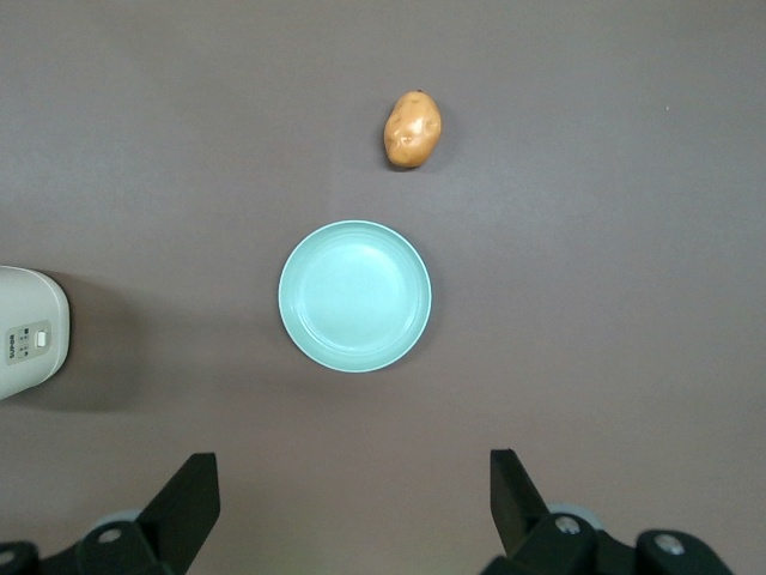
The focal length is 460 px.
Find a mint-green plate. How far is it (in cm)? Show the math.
Pixel: (354, 297)
Edges: (278, 297), (431, 297)
Apparent size = 431 - 278 = 153 px
Real size: about 19.8 cm
Depth = focal length * real size / apparent size = 460 * 19.8 / 153 = 59.5 cm
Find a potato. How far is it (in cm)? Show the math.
Pixel: (413, 129)
Edges: (395, 165), (430, 96)
Apparent size = sqrt((430 - 395)^2 + (165 - 96)^2) = 77 px
Real size: about 9.2 cm
Depth = focal length * real size / apparent size = 460 * 9.2 / 77 = 55.0 cm
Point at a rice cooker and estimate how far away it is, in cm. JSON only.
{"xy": [30, 347], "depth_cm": 54.3}
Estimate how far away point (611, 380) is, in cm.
62.9
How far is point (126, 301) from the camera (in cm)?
62.8
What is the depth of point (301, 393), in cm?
63.5
